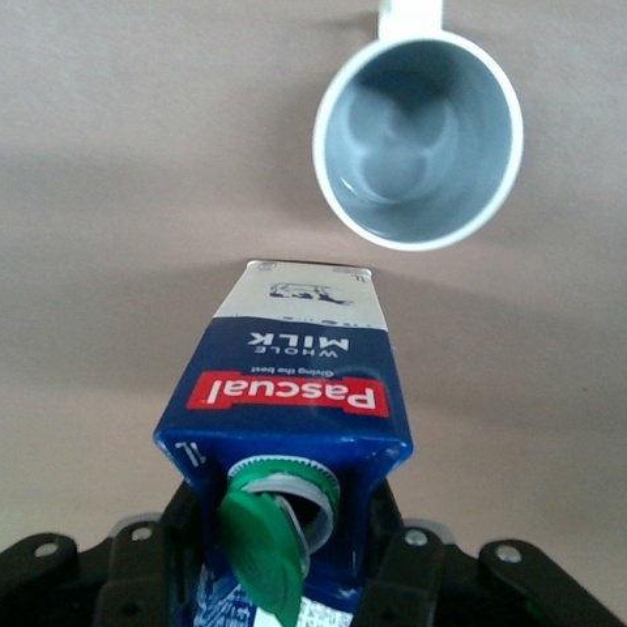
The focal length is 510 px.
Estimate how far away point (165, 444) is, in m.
0.127
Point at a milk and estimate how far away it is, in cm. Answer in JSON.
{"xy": [291, 379], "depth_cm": 15.2}
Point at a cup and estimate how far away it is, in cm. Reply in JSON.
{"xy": [419, 139], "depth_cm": 27.9}
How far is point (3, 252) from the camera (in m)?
0.314
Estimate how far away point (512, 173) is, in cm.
19.5
